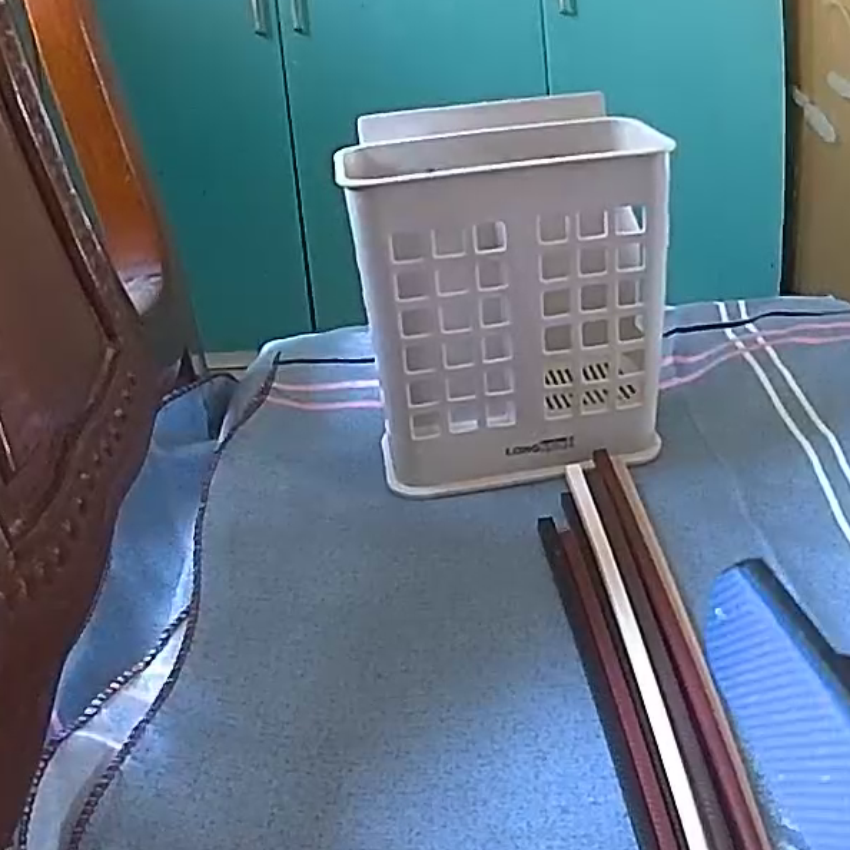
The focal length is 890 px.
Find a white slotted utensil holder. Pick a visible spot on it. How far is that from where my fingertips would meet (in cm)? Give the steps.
Where the fingertips would meet: at (338, 556), depth: about 13.1 cm
White slotted utensil holder: at (507, 302), depth: about 37.4 cm
Ahead = object depth - fingertip depth = 37.4 - 13.1 = 24.3 cm
Right of the fingertips: about 7.2 cm
Down from the fingertips: about -4.5 cm
Total distance = sqrt(ahead^2 + right^2 + down^2) = sqrt(24.3^2 + 7.2^2 + (-4.5)^2) = 25.7 cm
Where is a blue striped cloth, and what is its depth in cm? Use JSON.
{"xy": [385, 774], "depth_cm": 25.5}
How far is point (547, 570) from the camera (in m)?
0.346
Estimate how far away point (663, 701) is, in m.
0.259
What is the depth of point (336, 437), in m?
0.447
